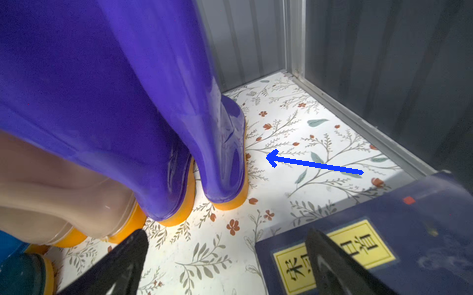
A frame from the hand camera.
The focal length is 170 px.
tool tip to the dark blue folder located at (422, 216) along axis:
4.1 cm
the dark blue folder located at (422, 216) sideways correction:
16.7 cm right
